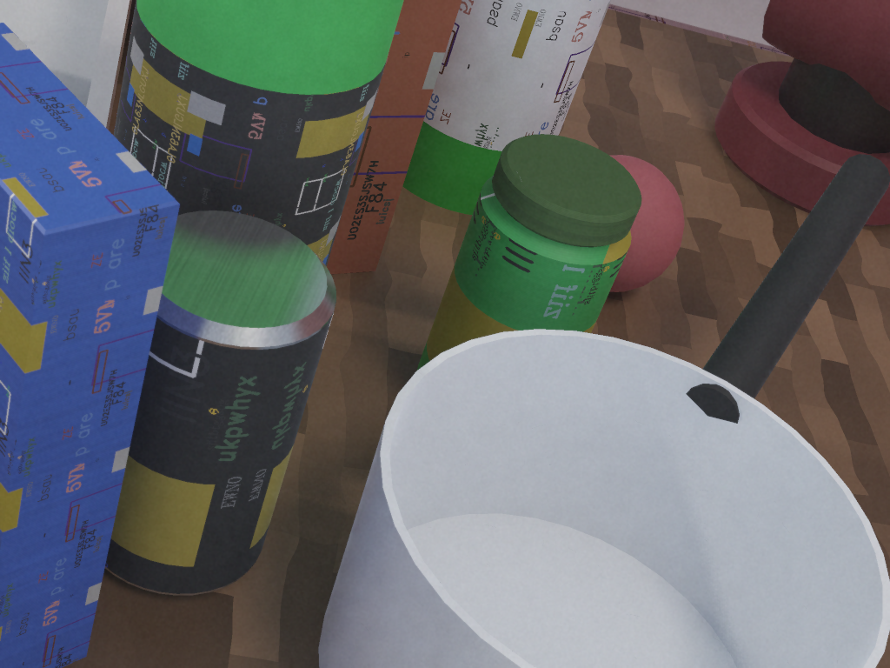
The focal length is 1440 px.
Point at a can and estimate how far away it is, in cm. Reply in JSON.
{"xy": [219, 402], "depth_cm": 43.9}
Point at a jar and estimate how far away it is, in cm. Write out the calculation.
Pixel: (539, 243)
Edge pixels: (463, 243), (607, 295)
Size in the image = √((607 - 463)² + (295 - 243)²) = 153 px
Physical size ≈ 6.0 cm
Distance = focal length × physical size / size in the image = 1440 × 6.0 / 153 = 56.5 cm
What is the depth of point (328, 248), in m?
0.543
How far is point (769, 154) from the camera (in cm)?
83.4
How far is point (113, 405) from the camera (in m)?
0.394
